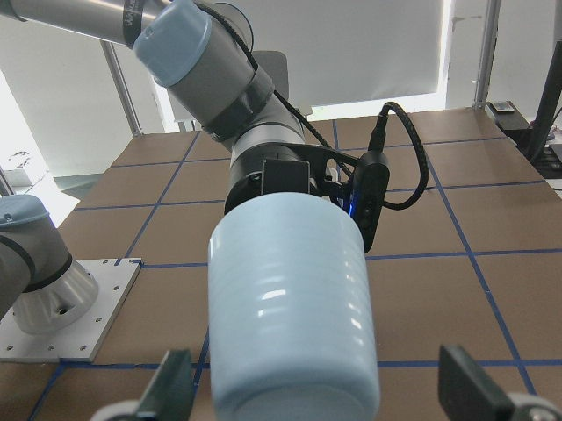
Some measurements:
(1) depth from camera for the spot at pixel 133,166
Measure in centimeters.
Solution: 129.0 centimeters.
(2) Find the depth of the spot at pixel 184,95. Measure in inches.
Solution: 14.8 inches.
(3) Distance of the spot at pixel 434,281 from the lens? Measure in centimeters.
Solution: 74.0 centimeters.
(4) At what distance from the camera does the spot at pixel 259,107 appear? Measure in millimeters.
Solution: 389 millimeters.
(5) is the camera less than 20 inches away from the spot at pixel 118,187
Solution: No.
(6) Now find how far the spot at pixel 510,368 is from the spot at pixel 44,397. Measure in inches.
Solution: 27.8 inches.
